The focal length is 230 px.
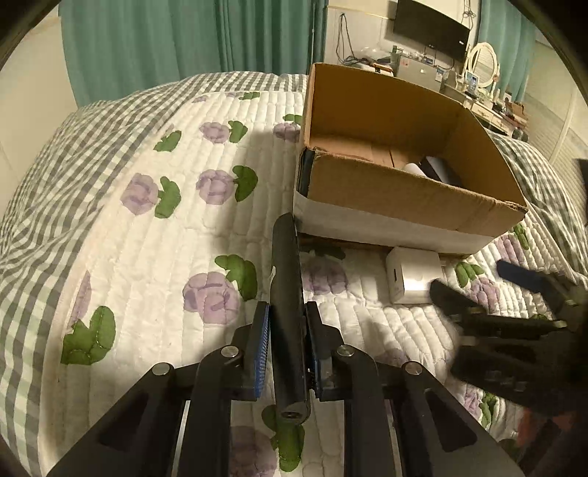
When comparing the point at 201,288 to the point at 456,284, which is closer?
the point at 201,288

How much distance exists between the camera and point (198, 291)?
155 mm

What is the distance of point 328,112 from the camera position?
0.255 m

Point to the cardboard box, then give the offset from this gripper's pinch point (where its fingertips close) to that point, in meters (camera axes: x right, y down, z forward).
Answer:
(400, 191), offset (0.073, -0.073, -0.003)

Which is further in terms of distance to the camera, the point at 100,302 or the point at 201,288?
the point at 201,288

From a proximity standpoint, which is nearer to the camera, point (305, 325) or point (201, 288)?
point (305, 325)

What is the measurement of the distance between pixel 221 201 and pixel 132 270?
0.110 metres

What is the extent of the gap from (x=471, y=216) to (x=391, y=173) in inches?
3.43

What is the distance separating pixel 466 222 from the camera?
139mm

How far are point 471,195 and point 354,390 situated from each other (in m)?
0.147

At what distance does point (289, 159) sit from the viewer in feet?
0.837

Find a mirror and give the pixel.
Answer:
(481, 66)

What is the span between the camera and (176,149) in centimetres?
21.7

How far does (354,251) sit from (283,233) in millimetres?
85

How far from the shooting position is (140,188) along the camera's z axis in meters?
0.163

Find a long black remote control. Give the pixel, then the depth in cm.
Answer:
(287,293), 12.0 cm

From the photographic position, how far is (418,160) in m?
0.269

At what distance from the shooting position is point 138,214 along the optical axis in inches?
5.98

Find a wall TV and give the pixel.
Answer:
[430,33]

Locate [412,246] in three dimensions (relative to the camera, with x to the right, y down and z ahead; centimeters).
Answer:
(11.7, -0.5, 18.5)

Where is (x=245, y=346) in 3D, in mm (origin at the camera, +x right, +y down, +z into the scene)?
(-15, 36, 80)
